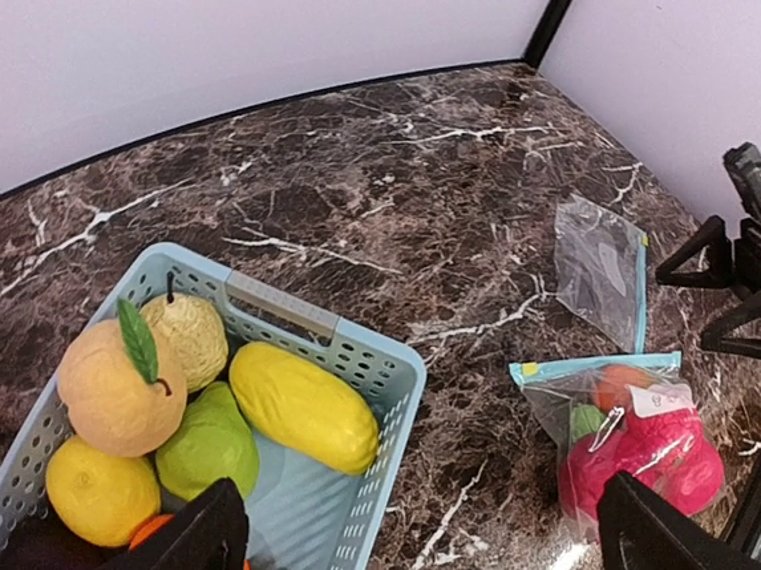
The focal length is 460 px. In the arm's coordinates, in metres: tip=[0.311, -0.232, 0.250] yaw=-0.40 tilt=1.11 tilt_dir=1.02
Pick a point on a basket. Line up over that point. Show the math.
Basket: pixel (314, 517)
Going straight down, the gripper lands at: (326, 546)
Error right in the picture ≈ -0.009 m
Error up in the picture ≈ 0.020 m
Picture right, in the arm's axes = (cos(yaw), sin(yaw)) = (cos(-0.40), sin(-0.40)) = (0.921, -0.389)
Picture up, in the arm's axes = (-sin(yaw), cos(yaw)) = (0.389, 0.921)
Move = error right × picture right + error up × picture up = -0.009 × (0.921, -0.389) + 0.020 × (0.389, 0.921) = (-0.001, 0.022) m
Target = tip + move = (0.311, -0.232) + (-0.001, 0.022) = (0.310, -0.210) m
Length of the move = √((-0.001)² + 0.022²) = 0.022 m
Lined up before the move (within 0.02 m)? 0.022 ≥ 0.02, so no
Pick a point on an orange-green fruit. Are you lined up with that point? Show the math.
Orange-green fruit: pixel (125, 415)
Going straight down, the gripper lands at: (326, 546)
Error right in the picture ≈ -0.117 m
Error up in the picture ≈ 0.043 m
Picture right, in the arm's axes = (cos(yaw), sin(yaw)) = (cos(-0.40), sin(-0.40)) = (0.921, -0.389)
Picture up, in the arm's axes = (-sin(yaw), cos(yaw)) = (0.389, 0.921)
Move = error right × picture right + error up × picture up = -0.117 × (0.921, -0.389) + 0.043 × (0.389, 0.921) = (-0.091, 0.085) m
Target = tip + move = (0.311, -0.232) + (-0.091, 0.085) = (0.220, -0.147) m
Length of the move = √((-0.091)² + 0.085²) = 0.125 m
Lined up (within 0.02 m)? 0.125 ≥ 0.02, so no
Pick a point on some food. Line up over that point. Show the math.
Food: pixel (302, 407)
Going straight down, the gripper lands at: (326, 546)
Error right in the picture ≈ -0.026 m
Error up in the picture ≈ 0.085 m
Picture right, in the arm's axes = (cos(yaw), sin(yaw)) = (cos(-0.40), sin(-0.40)) = (0.921, -0.389)
Picture up, in the arm's axes = (-sin(yaw), cos(yaw)) = (0.389, 0.921)
Move = error right × picture right + error up × picture up = -0.026 × (0.921, -0.389) + 0.085 × (0.389, 0.921) = (0.009, 0.088) m
Target = tip + move = (0.311, -0.232) + (0.009, 0.088) = (0.320, -0.144) m
Length of the move = √(0.009² + 0.088²) = 0.088 m
Lined up before the move (within 0.02 m)? 0.088 ≥ 0.02, so no
